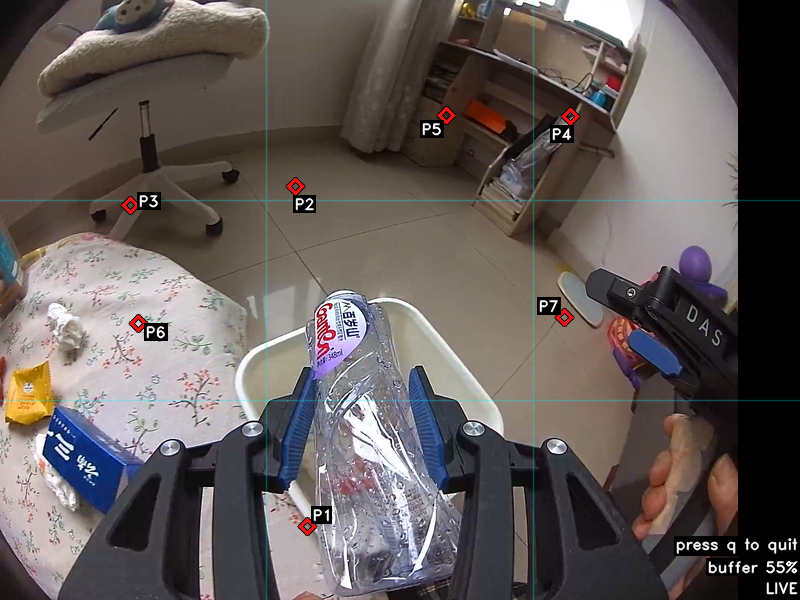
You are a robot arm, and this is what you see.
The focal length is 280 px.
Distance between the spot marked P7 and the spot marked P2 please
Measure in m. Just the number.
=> 1.098
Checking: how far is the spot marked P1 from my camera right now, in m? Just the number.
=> 0.177
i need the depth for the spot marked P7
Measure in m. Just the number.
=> 0.847
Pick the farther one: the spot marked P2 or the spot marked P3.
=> spot marked P2
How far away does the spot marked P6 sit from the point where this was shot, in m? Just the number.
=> 0.243
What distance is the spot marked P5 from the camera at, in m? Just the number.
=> 1.140
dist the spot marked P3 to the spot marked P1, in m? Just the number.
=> 0.858
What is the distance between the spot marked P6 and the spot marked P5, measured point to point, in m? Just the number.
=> 1.476
